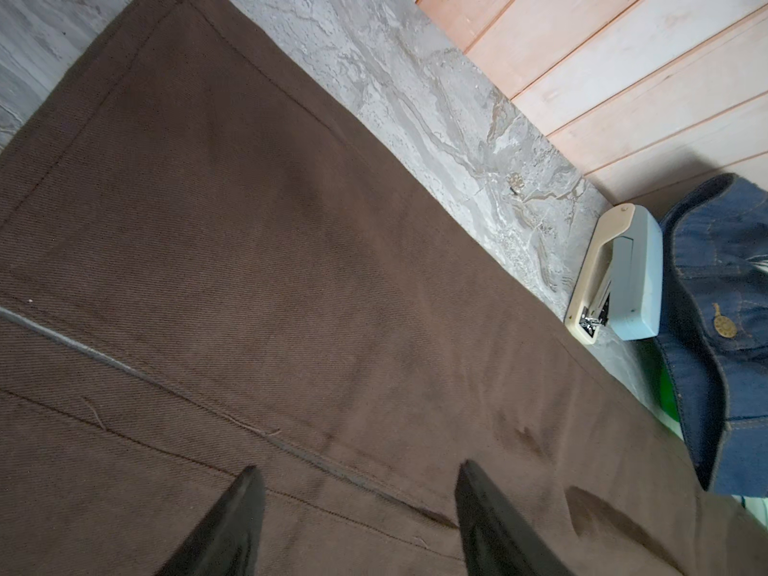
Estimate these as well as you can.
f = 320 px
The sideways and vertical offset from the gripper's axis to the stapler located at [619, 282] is 26 centimeters right and 4 centimeters down.
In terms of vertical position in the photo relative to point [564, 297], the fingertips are further down.
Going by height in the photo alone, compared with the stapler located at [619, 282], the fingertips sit lower.
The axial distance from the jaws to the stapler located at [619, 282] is 22 centimeters.
